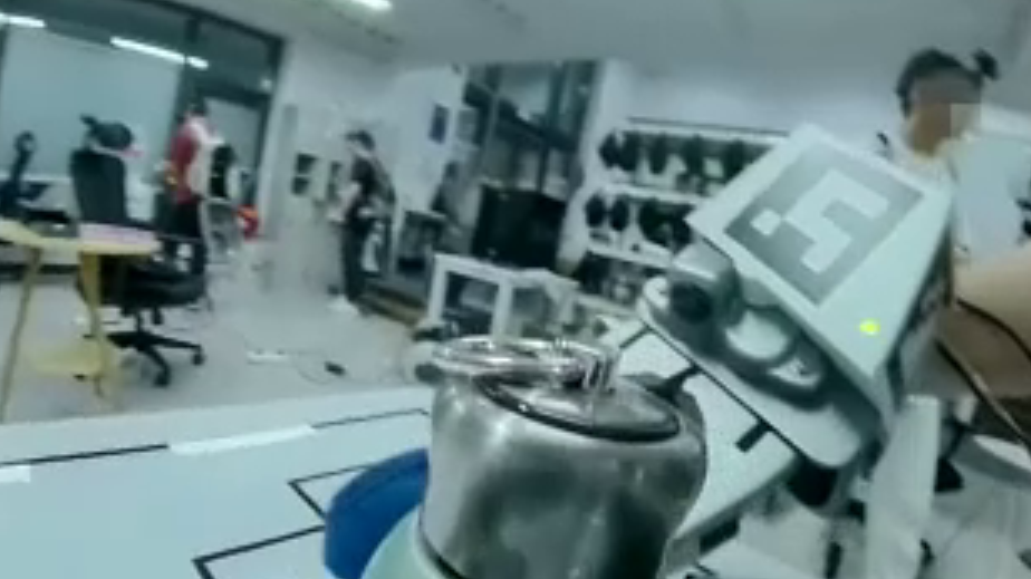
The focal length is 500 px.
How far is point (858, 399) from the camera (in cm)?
14.8
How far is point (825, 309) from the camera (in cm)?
14.0
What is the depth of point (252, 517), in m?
0.24
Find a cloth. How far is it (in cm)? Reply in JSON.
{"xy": [373, 513], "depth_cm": 15.6}
